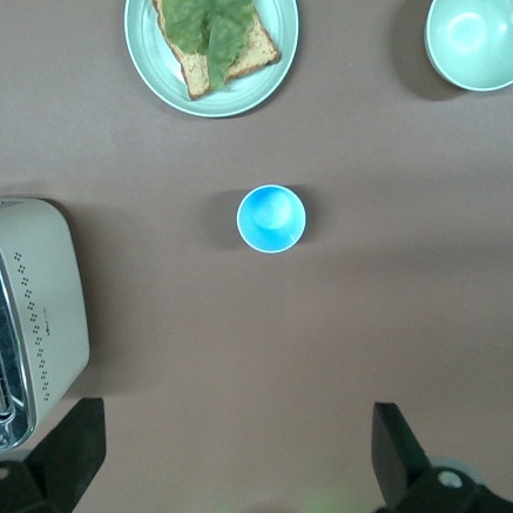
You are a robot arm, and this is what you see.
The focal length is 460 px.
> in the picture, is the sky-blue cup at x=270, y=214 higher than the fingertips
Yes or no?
Yes.
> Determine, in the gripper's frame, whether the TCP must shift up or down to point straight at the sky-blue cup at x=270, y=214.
Up.
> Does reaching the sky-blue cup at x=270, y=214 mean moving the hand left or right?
Right.
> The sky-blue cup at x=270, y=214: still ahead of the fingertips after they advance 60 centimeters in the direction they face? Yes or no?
No.
